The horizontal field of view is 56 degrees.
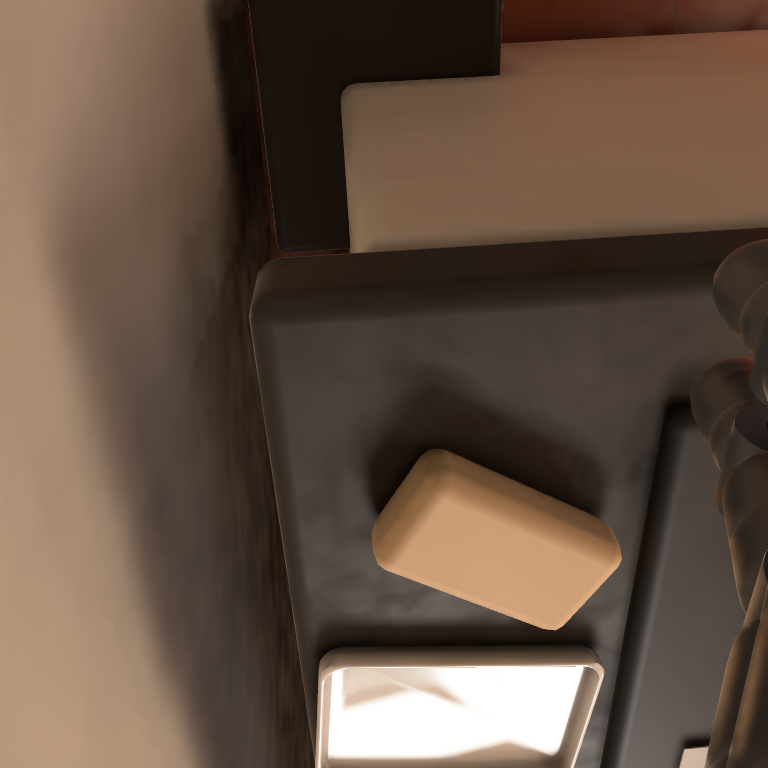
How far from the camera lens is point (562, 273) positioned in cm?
24.9

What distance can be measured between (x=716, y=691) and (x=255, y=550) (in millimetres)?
497

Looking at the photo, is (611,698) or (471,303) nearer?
(471,303)

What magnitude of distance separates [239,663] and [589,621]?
38.1cm

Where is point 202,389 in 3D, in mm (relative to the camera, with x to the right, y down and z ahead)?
(-137, 4, 541)

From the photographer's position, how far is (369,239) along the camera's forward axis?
0.985ft

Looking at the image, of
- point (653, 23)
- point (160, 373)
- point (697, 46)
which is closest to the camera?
point (160, 373)

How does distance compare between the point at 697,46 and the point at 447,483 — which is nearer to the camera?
the point at 447,483

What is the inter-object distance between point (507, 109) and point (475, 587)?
0.390 m

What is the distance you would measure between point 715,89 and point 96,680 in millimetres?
596

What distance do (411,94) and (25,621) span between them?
524mm

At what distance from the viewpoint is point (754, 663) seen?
56mm

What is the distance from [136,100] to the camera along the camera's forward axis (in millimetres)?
417

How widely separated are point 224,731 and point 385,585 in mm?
310

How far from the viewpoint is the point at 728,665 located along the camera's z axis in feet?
0.272

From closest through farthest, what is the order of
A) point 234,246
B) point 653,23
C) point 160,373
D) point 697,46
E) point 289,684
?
point 160,373 → point 234,246 → point 697,46 → point 289,684 → point 653,23

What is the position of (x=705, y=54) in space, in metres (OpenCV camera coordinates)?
(0.352, -0.361, 0.786)

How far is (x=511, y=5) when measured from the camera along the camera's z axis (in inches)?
38.91

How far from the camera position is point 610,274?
0.248 m

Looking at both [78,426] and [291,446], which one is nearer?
[291,446]

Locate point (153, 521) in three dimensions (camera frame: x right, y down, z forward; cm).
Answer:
(-12.6, 7.5, 39.2)

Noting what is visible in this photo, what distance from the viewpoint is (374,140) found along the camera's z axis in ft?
1.500

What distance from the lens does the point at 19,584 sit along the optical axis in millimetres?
238
